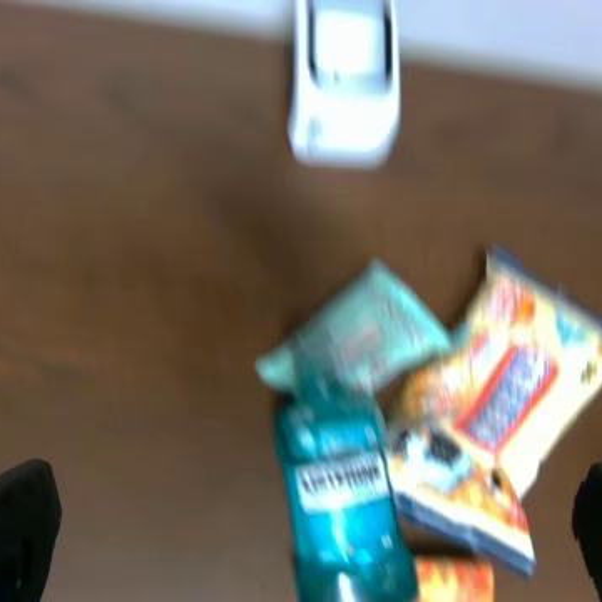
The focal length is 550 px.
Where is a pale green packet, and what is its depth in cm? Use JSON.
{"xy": [373, 333], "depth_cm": 39.1}
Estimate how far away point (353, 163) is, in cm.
48.2
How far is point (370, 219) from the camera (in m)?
0.464
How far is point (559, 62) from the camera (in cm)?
57.2
